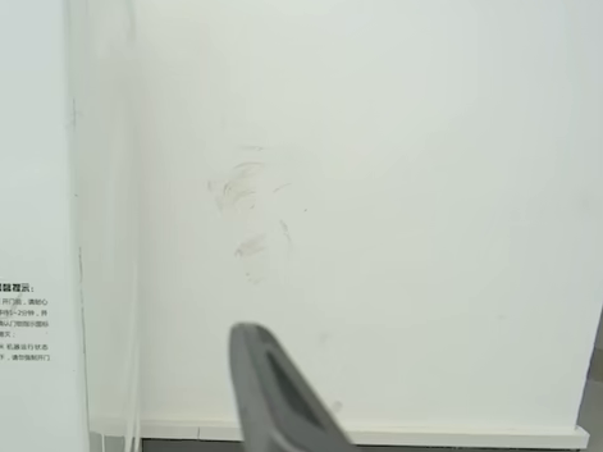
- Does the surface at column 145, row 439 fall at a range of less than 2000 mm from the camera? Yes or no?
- yes
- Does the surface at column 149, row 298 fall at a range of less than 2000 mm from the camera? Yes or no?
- yes
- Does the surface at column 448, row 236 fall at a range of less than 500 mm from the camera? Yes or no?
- no
